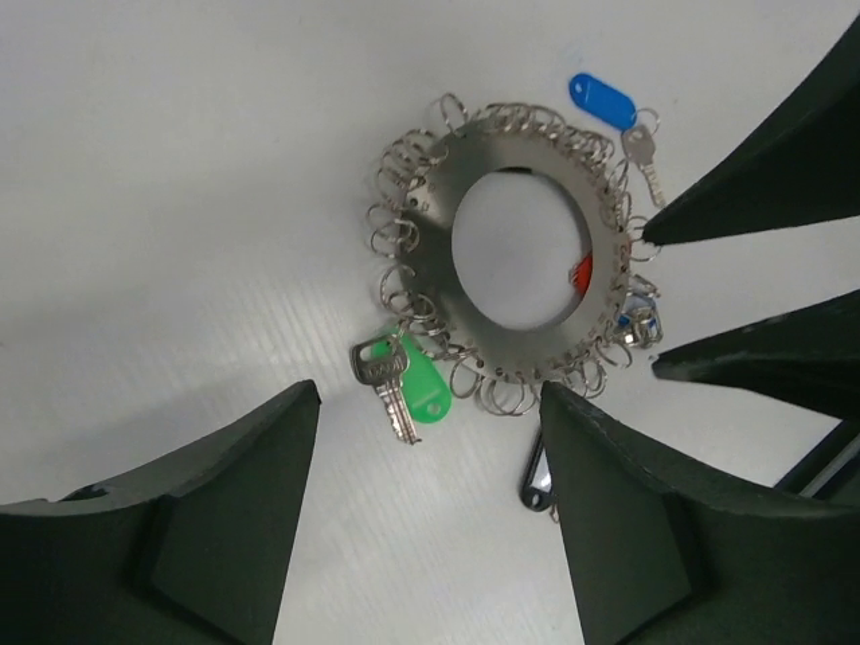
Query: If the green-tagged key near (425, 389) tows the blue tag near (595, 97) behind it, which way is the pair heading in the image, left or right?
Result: left
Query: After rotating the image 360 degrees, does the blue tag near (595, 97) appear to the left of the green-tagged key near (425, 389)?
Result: no
